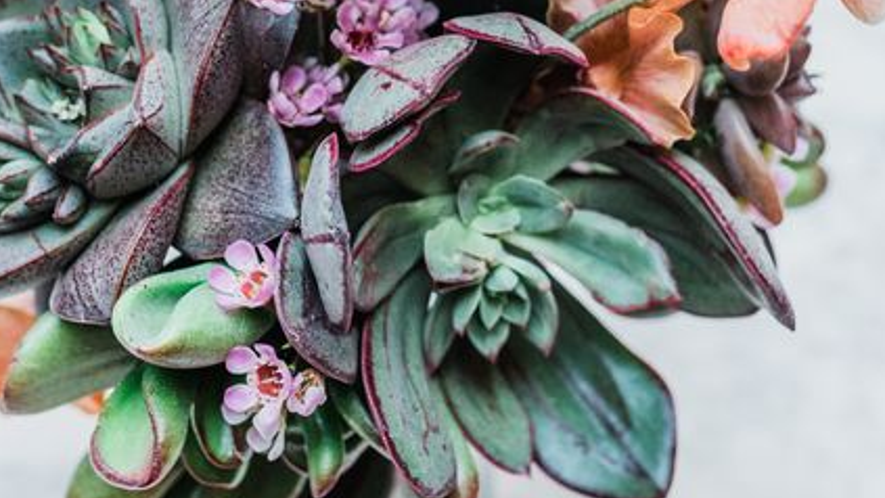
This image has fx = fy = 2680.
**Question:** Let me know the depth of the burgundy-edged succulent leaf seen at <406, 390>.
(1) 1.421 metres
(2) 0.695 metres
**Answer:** (2)

